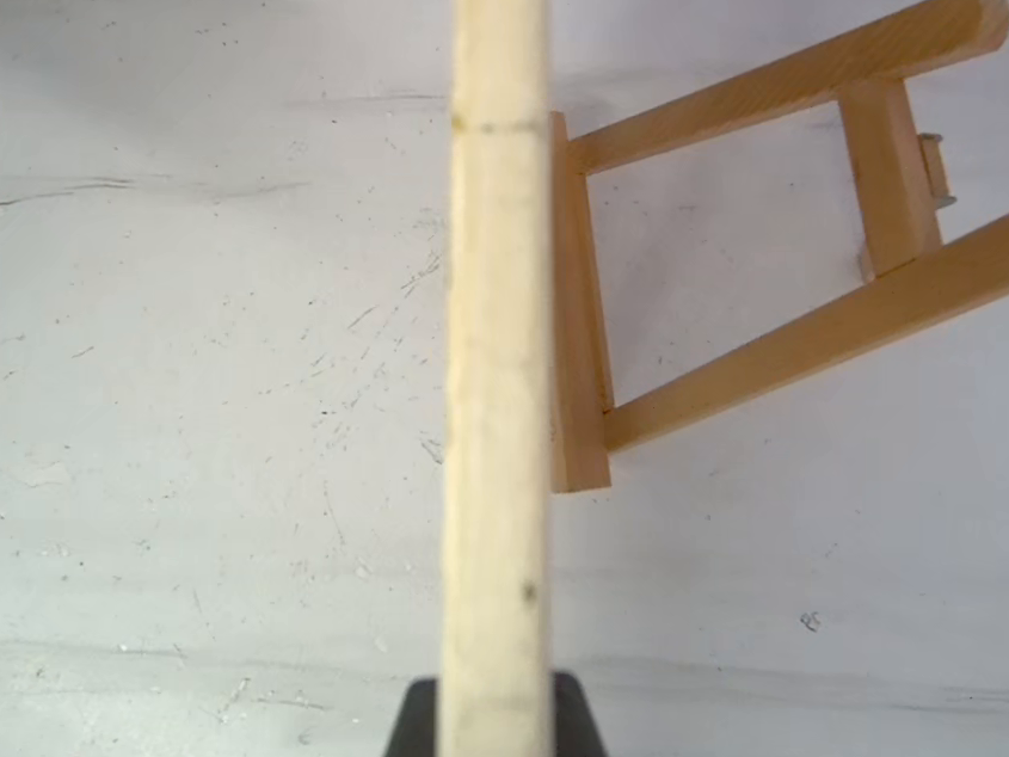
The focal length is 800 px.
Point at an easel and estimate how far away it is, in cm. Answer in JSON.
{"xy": [924, 277], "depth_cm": 25.9}
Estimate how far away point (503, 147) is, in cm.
6.7
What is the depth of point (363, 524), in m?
0.444
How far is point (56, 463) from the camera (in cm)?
44.2
